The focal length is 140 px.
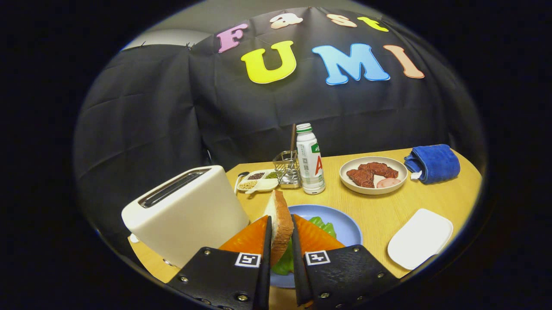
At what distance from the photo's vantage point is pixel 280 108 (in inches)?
26.14

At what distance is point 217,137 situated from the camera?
838mm

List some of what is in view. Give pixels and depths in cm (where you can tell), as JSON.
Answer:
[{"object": "pale wooden table", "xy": [379, 211], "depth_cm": 22.2}, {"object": "glossy green leafy greens", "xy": [322, 225]}, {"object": "brown crust", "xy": [282, 220]}, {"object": "green cap", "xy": [304, 128], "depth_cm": 32.8}, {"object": "small wire-mesh metal holder", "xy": [287, 170]}, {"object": "round light-blue plate", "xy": [345, 228], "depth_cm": 20.2}]

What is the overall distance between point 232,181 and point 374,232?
54.8cm

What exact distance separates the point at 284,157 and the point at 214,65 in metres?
0.89

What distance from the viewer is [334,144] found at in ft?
2.13

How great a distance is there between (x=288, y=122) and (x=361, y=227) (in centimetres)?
60.9

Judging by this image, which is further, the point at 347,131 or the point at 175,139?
the point at 175,139

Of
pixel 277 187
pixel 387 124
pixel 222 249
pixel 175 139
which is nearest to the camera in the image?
pixel 222 249

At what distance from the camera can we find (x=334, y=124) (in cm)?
61.9

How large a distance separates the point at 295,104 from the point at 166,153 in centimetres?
81.0

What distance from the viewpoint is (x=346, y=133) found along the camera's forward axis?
0.61 m

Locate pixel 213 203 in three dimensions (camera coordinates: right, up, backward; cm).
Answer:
(-10.8, -8.0, -20.3)

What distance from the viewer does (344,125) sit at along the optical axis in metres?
0.60

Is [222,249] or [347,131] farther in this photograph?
[347,131]

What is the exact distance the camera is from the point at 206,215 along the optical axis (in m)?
0.18

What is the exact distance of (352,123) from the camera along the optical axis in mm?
591

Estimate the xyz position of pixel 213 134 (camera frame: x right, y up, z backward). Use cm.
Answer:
(-43.5, 19.2, -84.1)
